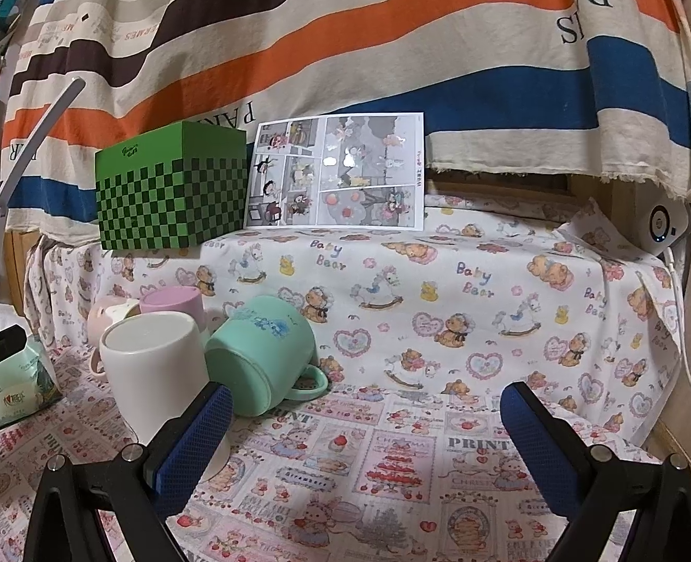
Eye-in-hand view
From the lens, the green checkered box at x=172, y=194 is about 28.8 cm away.
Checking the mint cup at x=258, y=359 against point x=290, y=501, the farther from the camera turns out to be the mint cup at x=258, y=359.
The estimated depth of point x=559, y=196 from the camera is 33.8 cm.
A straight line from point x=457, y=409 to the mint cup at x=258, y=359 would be 18.7 cm long.
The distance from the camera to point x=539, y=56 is 21.2 cm.
